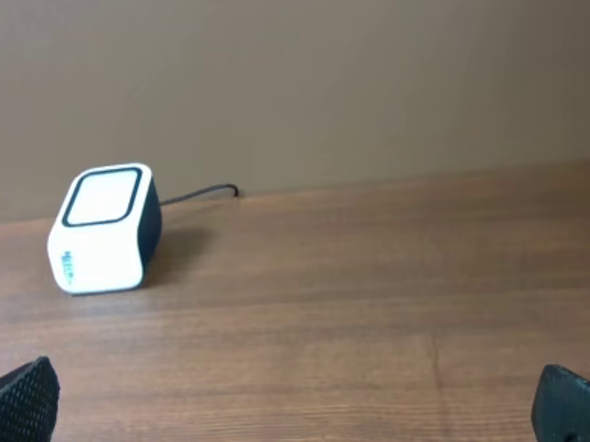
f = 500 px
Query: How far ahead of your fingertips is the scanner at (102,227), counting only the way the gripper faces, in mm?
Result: 339
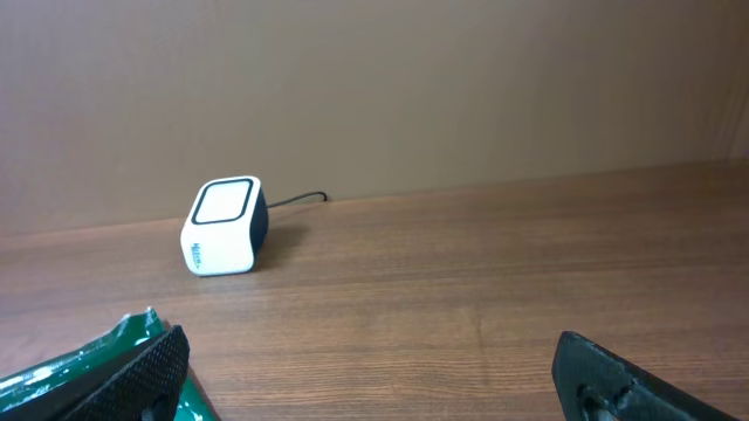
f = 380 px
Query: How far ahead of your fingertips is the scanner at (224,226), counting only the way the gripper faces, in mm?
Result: 338
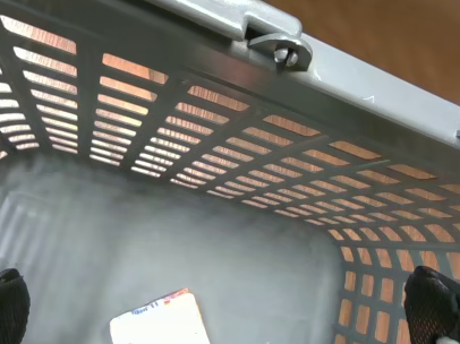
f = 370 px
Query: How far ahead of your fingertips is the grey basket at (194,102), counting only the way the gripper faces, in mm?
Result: 88
